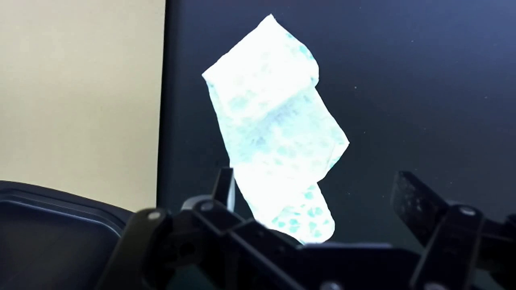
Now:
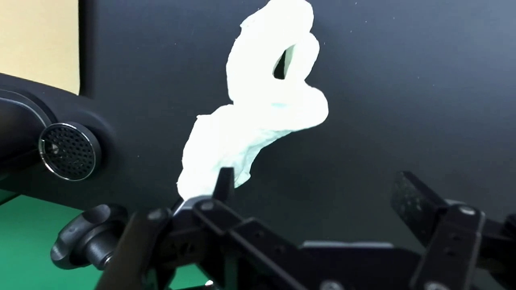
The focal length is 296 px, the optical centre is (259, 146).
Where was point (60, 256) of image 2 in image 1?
out of view
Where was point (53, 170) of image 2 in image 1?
hidden
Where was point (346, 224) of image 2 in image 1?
out of view
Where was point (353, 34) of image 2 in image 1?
hidden
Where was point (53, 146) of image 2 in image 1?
hidden
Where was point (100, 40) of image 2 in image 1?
[175, 179]
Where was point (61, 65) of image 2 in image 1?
[140, 196]
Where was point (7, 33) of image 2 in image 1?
[92, 169]
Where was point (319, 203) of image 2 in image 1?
out of view
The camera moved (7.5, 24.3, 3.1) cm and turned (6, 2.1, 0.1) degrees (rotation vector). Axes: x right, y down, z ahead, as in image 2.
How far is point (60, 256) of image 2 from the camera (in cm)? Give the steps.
In image 1: out of view, so can't triangulate
Estimated depth ≈ 26.0 cm
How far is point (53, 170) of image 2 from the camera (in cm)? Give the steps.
In image 1: hidden, so can't triangulate
Estimated depth ≈ 44.9 cm
